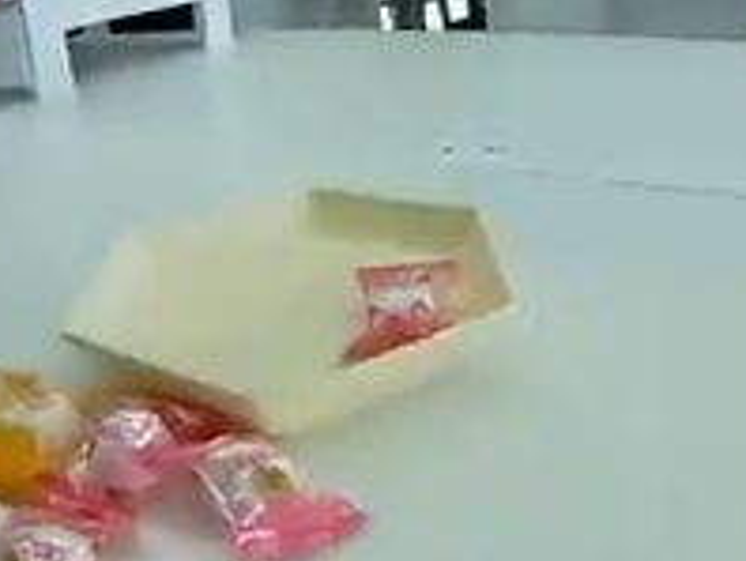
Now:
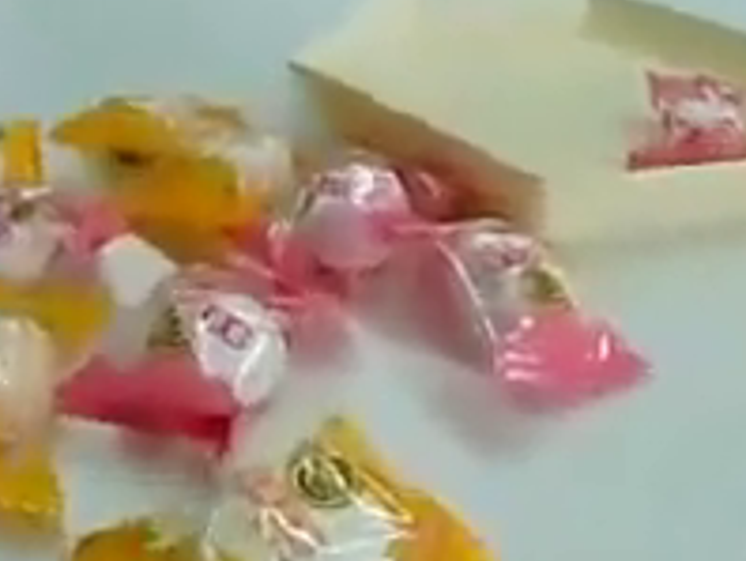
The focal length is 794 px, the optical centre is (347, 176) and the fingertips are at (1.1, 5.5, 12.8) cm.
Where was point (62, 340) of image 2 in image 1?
out of view
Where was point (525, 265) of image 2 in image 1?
[255, 465]
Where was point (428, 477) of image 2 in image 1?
out of view
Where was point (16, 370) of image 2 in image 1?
out of view
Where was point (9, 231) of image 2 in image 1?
out of view
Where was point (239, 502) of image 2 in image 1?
out of view
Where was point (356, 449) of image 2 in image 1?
out of view
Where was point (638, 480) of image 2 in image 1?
out of view
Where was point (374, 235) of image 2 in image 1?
[143, 465]
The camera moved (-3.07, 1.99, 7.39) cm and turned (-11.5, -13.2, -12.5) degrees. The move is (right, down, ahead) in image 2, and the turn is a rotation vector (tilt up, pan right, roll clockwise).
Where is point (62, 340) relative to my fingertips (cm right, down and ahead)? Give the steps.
In image 1: out of view, so can't triangulate
Depth by eye ≈ 17.8 cm
Right of the camera ≈ -6.8 cm
Down from the camera ≈ 3.9 cm
From the fingertips = (right, down, depth) - fingertips = (-6.8, 3.9, 17.8) - (1.1, 5.5, 12.8) = (-7.9, -1.6, 5.0) cm
Between the fingers? no
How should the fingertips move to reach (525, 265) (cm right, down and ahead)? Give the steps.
In image 1: (255, 465)
Lens distortion: too large to triangulate
Depth by eye ≈ 19.4 cm
Right of the camera = (x - centre x) * depth / focal length = (525 - 347) * 19.4 / 794 = 4.3 cm
Down from the camera = (y - centre y) * depth / focal length = (265 - 176) * 19.4 / 794 = 2.2 cm
From the fingertips = (right, down, depth) - fingertips = (4.3, 2.2, 19.4) - (1.1, 5.5, 12.8) = (3.2, -3.3, 6.6) cm
Between the fingers? no
